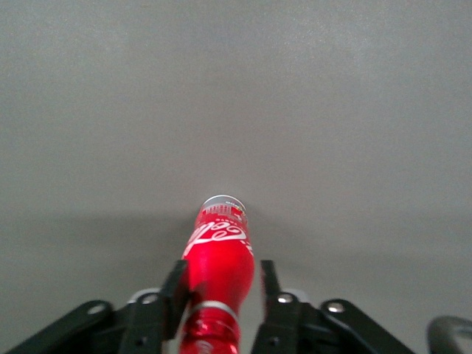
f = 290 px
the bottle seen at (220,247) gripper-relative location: 0.1 inches to the left / 0.4 inches up / 0.5 inches forward
